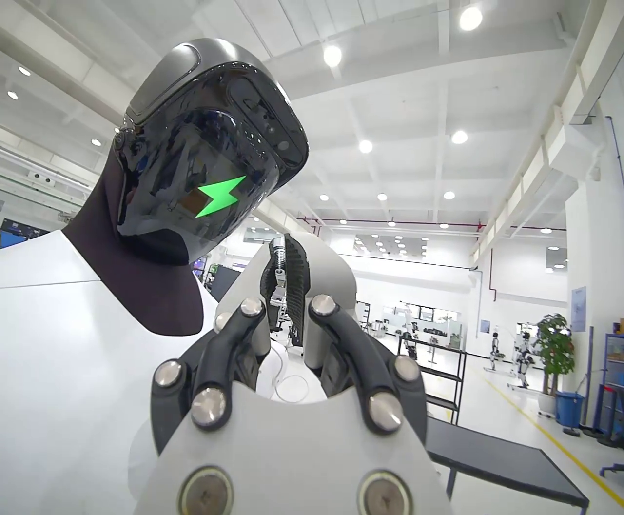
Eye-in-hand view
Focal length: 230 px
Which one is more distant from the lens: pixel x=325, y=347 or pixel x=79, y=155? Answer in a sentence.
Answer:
Given pixel x=325, y=347 and pixel x=79, y=155, the farther one from the lens is pixel x=79, y=155.
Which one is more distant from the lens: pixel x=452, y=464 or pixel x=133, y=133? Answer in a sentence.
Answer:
Given pixel x=452, y=464 and pixel x=133, y=133, the farther one from the lens is pixel x=452, y=464.
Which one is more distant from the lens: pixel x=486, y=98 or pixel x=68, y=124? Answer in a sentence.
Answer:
Given pixel x=486, y=98 and pixel x=68, y=124, the farther one from the lens is pixel x=68, y=124.
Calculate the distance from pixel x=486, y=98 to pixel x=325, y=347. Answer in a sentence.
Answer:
Pixel x=486, y=98 and pixel x=325, y=347 sit about 4.68m from each other.
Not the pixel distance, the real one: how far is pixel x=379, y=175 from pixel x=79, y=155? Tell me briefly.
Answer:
Straight-line distance, pixel x=379, y=175 to pixel x=79, y=155: 6.16m.
